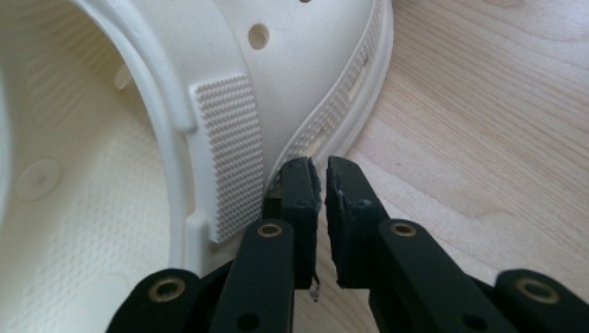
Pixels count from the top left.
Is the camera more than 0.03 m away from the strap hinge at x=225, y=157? Yes
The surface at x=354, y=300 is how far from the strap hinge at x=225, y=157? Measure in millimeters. Around 93 mm, point to point.
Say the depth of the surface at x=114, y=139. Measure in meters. It's about 0.159 m away.
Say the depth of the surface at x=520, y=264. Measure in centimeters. Somewhere near 12.6 cm.
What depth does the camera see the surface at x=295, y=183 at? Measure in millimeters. It's 84 mm away.
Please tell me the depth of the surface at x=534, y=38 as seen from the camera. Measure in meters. Looks like 0.149 m.
